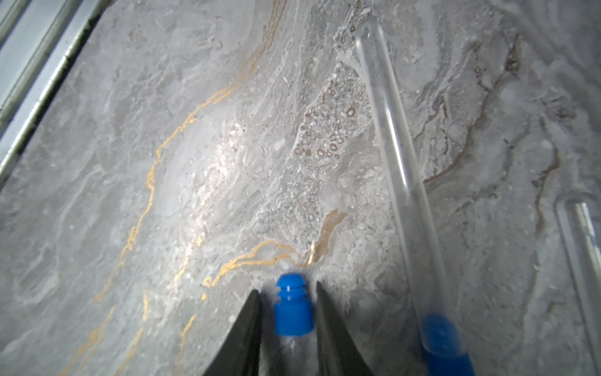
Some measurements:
What depth would a depth sensor at the camera report for the bright blue stopper at 293,312 (cm)? 8.8 cm
Depth estimate for the marble desk at 163,163, please. [cm] 10.8 cm
In the actual world, the marble desk at 163,163 is how far from the capped tube at 400,163 (cm)? 12.0 cm
